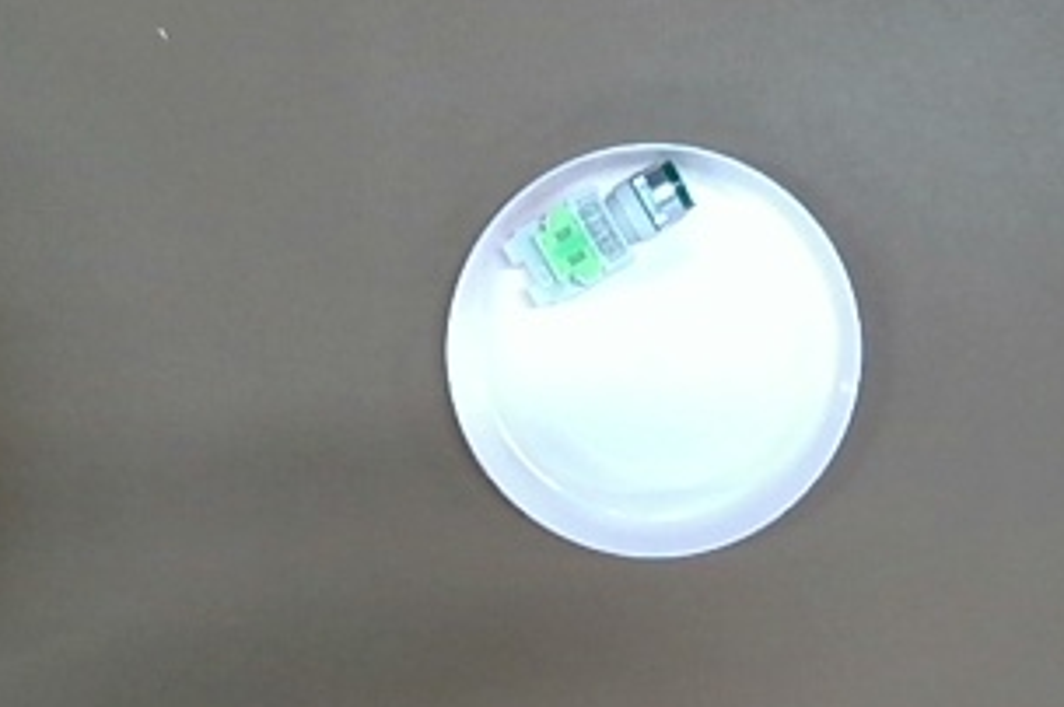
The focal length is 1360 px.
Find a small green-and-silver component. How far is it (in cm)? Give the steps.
Pixel: (579, 243)
Edges: (526, 275), (685, 180)
Size in the image = √((685 - 526)² + (275 - 180)²) = 185 px
Actual size ≈ 8.1 cm
Distance from the camera = focal length × actual size / size in the image = 1360 × 8.1 / 185 = 59.5 cm
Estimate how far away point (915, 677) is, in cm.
64.2
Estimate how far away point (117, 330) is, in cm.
62.4
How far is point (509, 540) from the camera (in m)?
0.635
